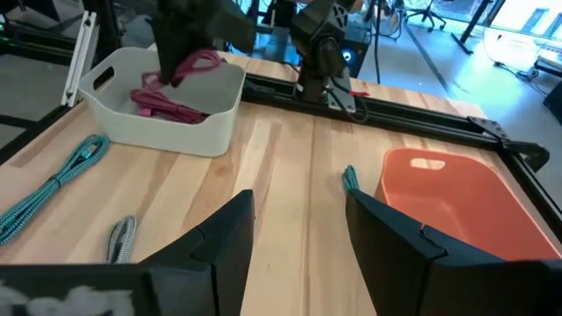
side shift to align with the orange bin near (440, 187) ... 8.2 inches right
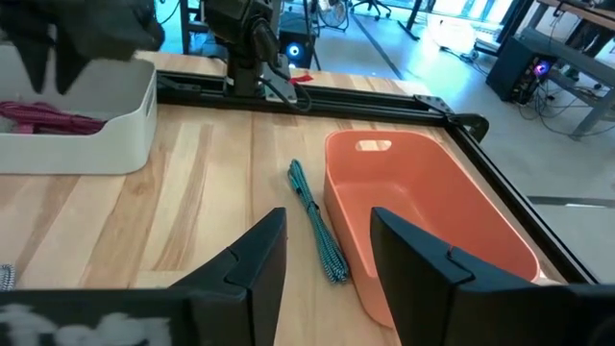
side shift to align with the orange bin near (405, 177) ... 4.6 inches right
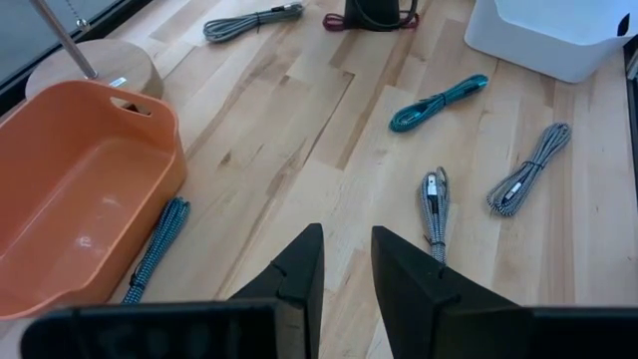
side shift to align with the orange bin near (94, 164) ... 10.3 inches left
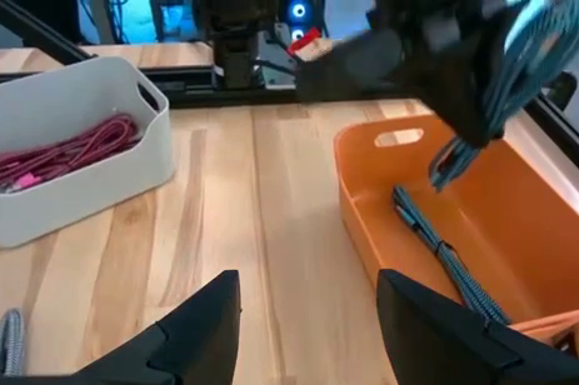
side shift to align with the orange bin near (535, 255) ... 7.5 inches right
